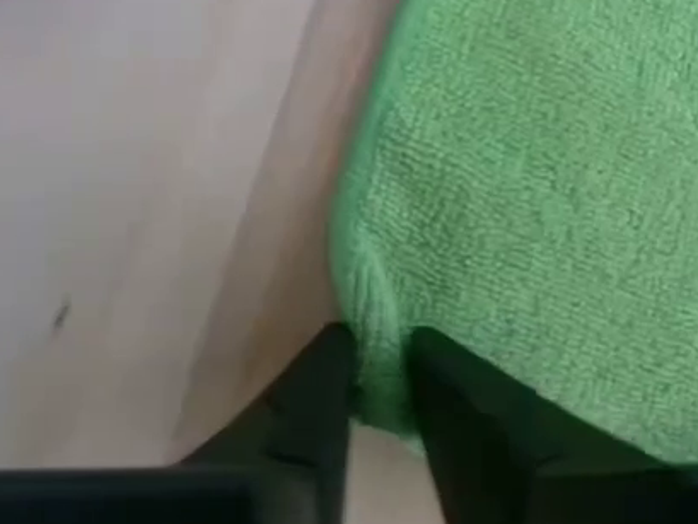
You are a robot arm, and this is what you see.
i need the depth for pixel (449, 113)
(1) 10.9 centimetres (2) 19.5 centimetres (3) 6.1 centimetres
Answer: (1) 10.9 centimetres
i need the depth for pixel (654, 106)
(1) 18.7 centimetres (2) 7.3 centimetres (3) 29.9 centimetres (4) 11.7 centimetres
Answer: (4) 11.7 centimetres
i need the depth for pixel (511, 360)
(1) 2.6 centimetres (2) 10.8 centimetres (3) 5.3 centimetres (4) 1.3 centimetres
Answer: (2) 10.8 centimetres
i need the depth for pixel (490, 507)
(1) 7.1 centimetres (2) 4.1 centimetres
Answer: (1) 7.1 centimetres
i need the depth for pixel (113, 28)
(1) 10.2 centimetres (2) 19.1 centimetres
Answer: (1) 10.2 centimetres
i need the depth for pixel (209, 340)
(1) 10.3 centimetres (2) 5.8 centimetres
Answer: (1) 10.3 centimetres
